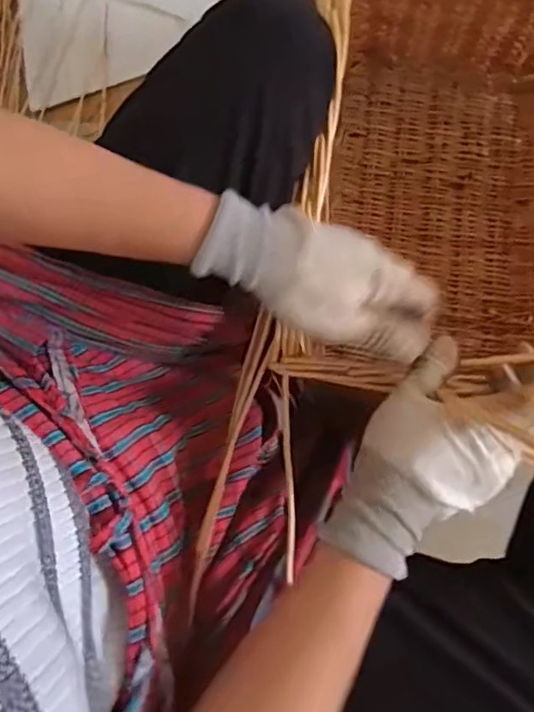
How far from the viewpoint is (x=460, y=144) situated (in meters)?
0.79

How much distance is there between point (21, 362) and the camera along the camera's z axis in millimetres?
382

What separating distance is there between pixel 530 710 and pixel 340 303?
0.32 m

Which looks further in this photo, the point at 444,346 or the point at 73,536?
the point at 444,346

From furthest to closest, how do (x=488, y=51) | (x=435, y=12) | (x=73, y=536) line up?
(x=488, y=51), (x=435, y=12), (x=73, y=536)

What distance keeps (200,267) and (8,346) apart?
15.0 cm

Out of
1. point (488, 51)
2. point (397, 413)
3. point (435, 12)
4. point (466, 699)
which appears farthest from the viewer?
point (488, 51)

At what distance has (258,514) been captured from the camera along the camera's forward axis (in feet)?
1.62

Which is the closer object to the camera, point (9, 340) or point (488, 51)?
point (9, 340)

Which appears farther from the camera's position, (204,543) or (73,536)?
(204,543)

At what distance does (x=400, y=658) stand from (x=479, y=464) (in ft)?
0.64

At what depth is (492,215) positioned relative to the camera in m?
0.78

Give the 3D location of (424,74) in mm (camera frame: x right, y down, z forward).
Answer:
(251, -447, 791)

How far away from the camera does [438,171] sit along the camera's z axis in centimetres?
79.8

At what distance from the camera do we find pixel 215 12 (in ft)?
1.30

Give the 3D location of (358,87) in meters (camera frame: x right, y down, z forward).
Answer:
(0.150, -0.440, 0.823)

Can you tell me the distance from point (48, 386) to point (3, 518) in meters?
0.10

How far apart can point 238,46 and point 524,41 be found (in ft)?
1.77

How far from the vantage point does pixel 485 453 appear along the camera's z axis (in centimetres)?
35.0

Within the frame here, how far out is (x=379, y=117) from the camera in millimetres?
817

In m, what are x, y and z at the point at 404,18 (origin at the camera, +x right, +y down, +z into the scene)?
(0.198, -0.482, 0.700)

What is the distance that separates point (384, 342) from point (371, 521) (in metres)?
0.11

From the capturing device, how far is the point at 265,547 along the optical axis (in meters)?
0.47
